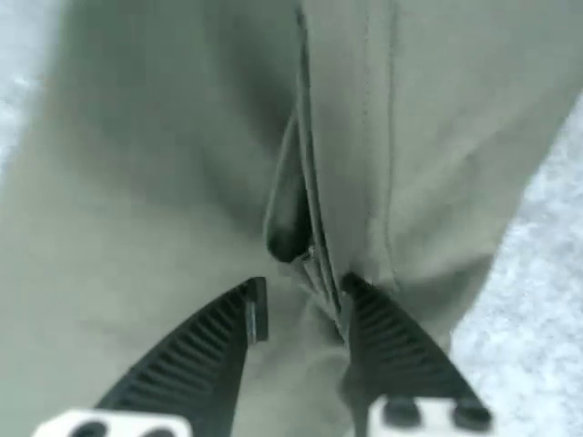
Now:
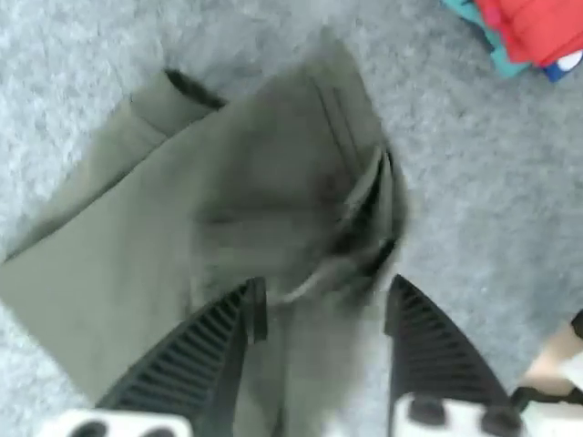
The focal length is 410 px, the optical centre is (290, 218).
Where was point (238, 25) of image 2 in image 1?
out of view
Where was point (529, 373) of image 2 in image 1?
out of view
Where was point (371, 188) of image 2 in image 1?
moved
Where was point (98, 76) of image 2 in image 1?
out of view
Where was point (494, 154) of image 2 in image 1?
out of view
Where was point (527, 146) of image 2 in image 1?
out of view
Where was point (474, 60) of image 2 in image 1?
out of view
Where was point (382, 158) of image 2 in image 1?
moved
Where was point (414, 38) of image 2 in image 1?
out of view
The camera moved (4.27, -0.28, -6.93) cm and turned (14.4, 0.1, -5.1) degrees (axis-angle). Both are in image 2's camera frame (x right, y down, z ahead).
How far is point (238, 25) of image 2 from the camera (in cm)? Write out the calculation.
Same point in image 1: out of view, so can't triangulate
Depth by eye ≈ 19.0 cm
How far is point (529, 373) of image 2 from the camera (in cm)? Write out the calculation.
Same point in image 1: out of view, so can't triangulate
Depth by eye ≈ 21.2 cm
